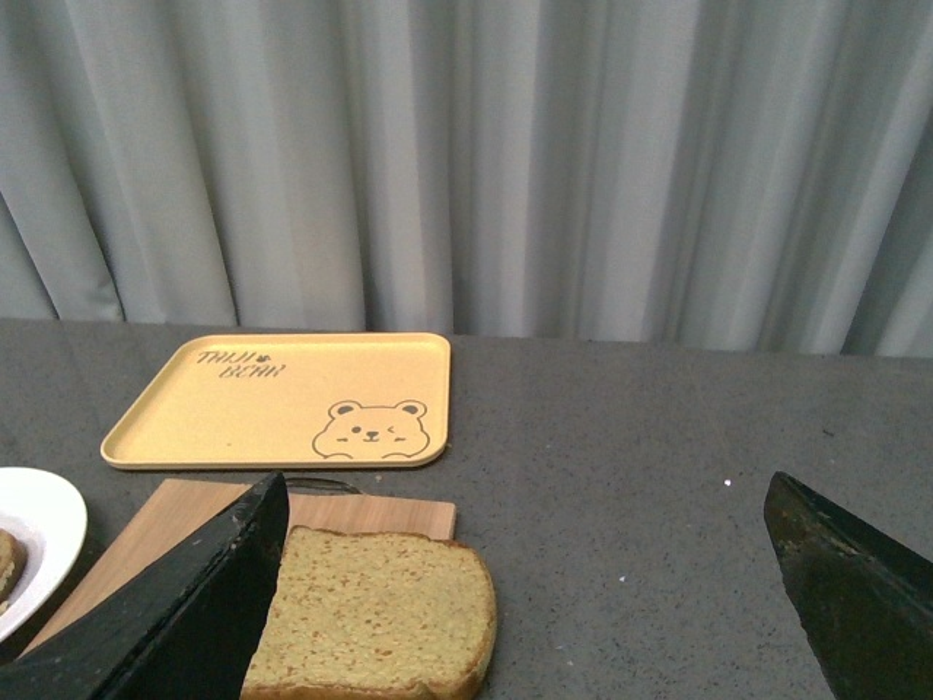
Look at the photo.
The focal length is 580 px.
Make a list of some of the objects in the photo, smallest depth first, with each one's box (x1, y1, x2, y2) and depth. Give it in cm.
bread slice: [241, 526, 496, 700]; 34.7 cm
bread slice: [0, 529, 28, 612]; 39.6 cm
white plate: [0, 467, 87, 642]; 43.4 cm
wooden cutting board: [26, 480, 455, 650]; 44.7 cm
yellow tray: [101, 332, 450, 470]; 59.7 cm

